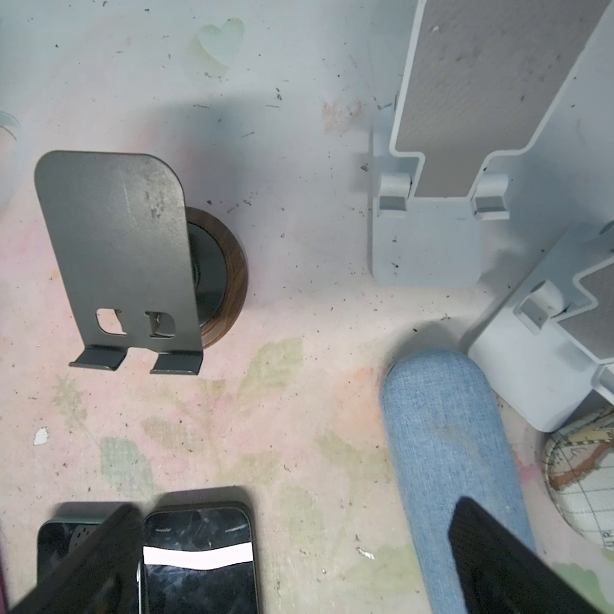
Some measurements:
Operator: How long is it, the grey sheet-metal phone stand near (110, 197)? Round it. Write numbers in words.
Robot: Nine centimetres.
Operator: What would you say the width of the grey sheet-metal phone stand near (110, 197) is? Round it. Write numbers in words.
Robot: Six centimetres.
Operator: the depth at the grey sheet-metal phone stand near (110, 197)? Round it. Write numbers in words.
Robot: Fifteen centimetres.
